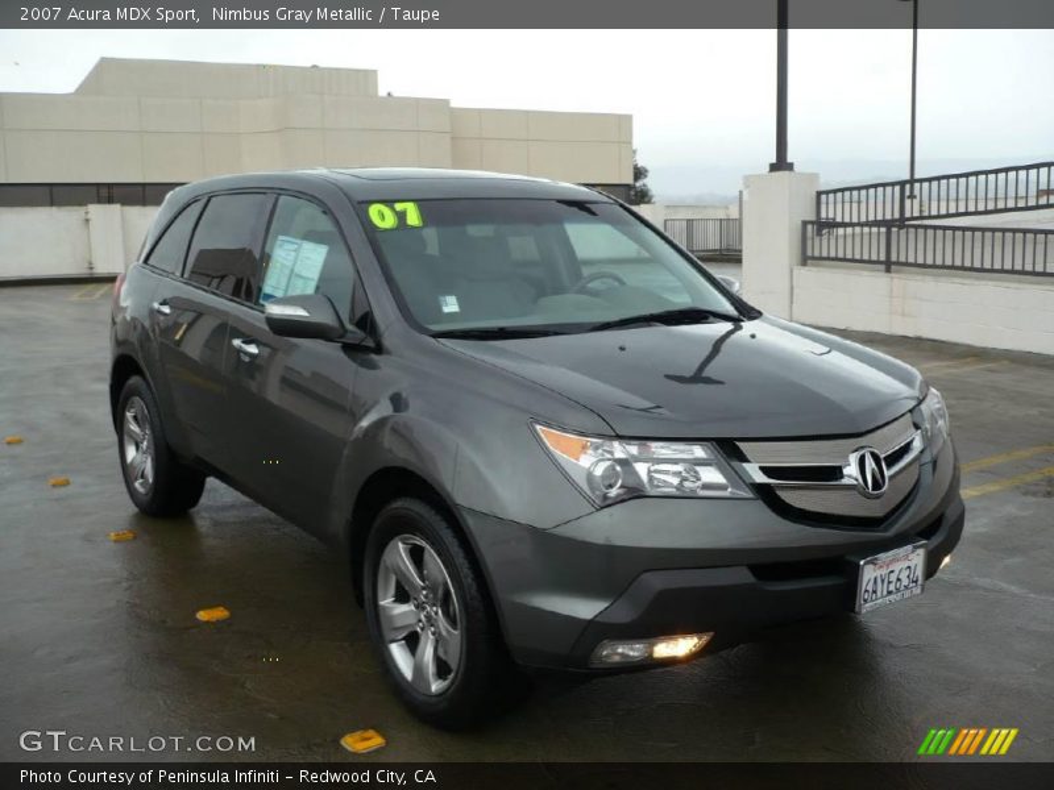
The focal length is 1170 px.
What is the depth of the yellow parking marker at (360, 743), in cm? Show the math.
Edges: (342, 747), (383, 736)
True size parallel to the image plane: about 13.2 cm
Apparent size = sqrt((383 - 342)^2 + (747 - 736)^2) = 42 px
Distance from the camera = focal length * true size / apparent size = 1170 * 13.2 / 42 = 367.7 cm
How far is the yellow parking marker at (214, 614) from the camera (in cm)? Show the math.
Edges: (195, 618), (230, 611)
True size parallel to the image plane: about 14.6 cm
Apparent size = sqrt((230 - 195)^2 + (618 - 611)^2) = 36 px
Distance from the camera = focal length * true size / apparent size = 1170 * 14.6 / 36 = 474.5 cm
